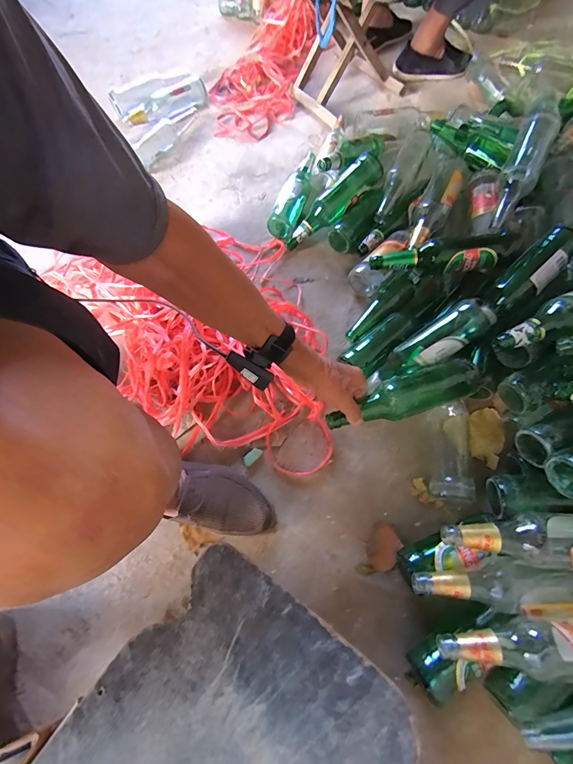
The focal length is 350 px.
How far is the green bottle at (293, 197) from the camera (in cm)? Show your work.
Edge pixels: (312, 151), (277, 238)
Real size ≈ 23.4 cm
Apparent size = √((312 − 277)² + (238 − 151)²) = 94 px
Distance = focal length × real size / apparent size = 350 × 23.4 / 94 = 87.1 cm
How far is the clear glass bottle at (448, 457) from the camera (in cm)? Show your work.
Edge pixels: (447, 404), (456, 502)
Real size ≈ 17.3 cm
Apparent size = √((456 − 447)² + (502 − 404)²) = 98 px
Distance = focal length × real size / apparent size = 350 × 17.3 / 98 = 61.8 cm
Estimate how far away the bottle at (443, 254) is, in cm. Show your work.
Edge pixels: (369, 265), (514, 248)
Real size ≈ 28.3 cm
Apparent size = √((514 − 369)² + (265 − 248)²) = 146 px
Distance = focal length × real size / apparent size = 350 × 28.3 / 146 = 67.8 cm
